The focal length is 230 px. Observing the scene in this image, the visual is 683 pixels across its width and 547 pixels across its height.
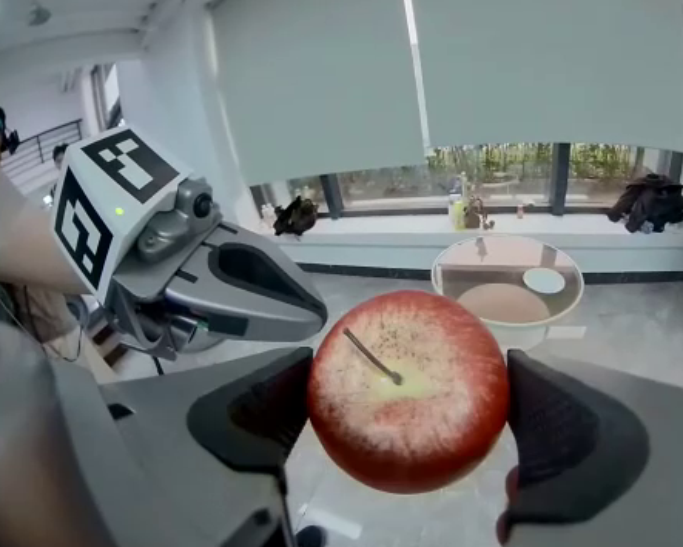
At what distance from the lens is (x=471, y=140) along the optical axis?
1.059 metres

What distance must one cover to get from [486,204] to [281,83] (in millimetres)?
1756

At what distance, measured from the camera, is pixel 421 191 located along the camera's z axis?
155.7 centimetres

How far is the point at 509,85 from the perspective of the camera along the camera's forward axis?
77.1cm

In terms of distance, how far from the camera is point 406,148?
1287mm

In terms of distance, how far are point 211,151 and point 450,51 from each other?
2069 mm

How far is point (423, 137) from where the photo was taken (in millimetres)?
1198

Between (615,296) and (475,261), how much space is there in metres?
1.046

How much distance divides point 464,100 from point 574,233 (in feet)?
3.301

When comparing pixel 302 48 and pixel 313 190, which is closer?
pixel 302 48

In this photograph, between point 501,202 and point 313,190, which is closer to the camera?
point 501,202

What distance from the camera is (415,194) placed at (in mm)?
1597

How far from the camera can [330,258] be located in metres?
1.878

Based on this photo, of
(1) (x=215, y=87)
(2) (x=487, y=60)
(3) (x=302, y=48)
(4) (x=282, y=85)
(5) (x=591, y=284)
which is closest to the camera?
(2) (x=487, y=60)

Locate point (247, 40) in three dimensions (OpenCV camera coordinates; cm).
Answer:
(-89.0, -177.5, 133.3)

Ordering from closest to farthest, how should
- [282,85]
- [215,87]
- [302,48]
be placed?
[302,48], [282,85], [215,87]

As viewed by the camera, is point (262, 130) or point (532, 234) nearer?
point (532, 234)

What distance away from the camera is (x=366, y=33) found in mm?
967

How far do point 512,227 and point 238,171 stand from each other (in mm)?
2405

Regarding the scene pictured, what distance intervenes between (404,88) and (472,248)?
102.8 centimetres

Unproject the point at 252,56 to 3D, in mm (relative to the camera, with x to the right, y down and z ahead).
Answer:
(-829, -1653, 1398)

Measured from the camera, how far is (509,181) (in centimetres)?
119.2

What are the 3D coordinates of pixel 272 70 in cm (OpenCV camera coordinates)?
(-62.0, -148.4, 139.6)
